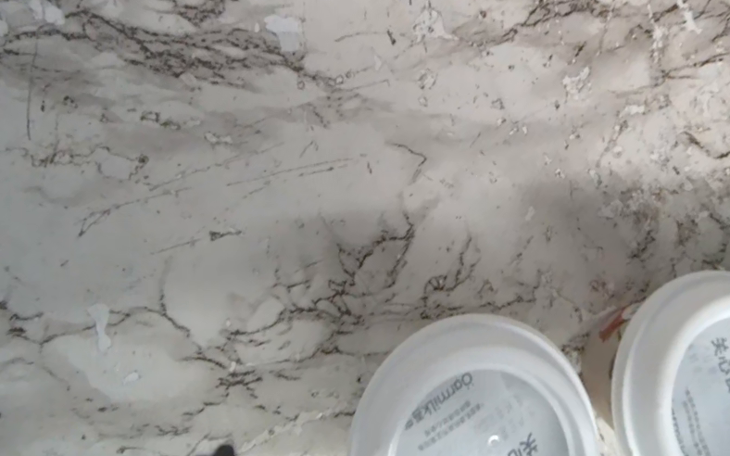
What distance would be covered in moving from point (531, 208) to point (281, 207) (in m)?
0.10

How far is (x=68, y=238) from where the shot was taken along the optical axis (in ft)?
0.81

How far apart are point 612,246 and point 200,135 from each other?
0.17 meters

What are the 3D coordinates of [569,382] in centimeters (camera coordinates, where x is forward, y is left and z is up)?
(17.2, -5.8, -3.9)

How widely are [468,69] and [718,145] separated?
116 millimetres

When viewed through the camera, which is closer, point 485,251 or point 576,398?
point 576,398

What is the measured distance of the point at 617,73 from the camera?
0.25m

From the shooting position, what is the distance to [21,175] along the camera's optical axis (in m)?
0.25

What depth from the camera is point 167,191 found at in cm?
24.9

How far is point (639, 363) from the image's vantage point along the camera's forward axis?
0.17 m

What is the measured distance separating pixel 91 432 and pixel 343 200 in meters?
0.11

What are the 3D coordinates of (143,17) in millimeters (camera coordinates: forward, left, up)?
(252, 85, 78)

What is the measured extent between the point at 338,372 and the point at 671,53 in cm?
19.0

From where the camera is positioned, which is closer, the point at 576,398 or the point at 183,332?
the point at 576,398

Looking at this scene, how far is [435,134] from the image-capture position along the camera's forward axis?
0.826 ft

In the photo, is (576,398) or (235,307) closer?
(576,398)

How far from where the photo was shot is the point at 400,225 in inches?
9.83

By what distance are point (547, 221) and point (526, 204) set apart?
11 mm

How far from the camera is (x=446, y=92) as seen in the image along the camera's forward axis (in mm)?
253

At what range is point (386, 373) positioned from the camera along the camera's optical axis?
0.18 metres

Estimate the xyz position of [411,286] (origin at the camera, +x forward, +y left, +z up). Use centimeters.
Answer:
(24.8, -2.0, -2.0)
